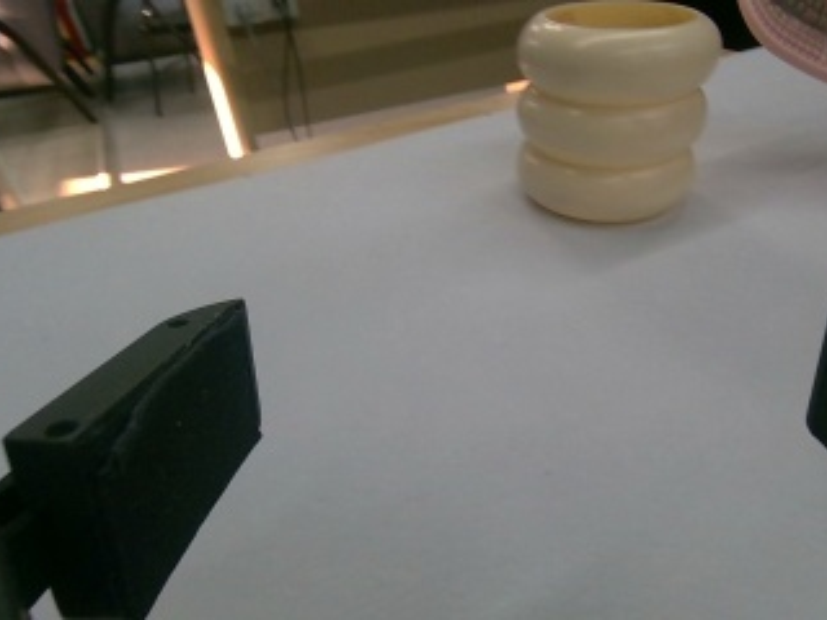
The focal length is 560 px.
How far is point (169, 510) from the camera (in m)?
0.07
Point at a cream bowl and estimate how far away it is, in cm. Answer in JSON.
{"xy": [634, 135], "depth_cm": 27.9}
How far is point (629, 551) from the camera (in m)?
0.17
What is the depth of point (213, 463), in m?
0.08
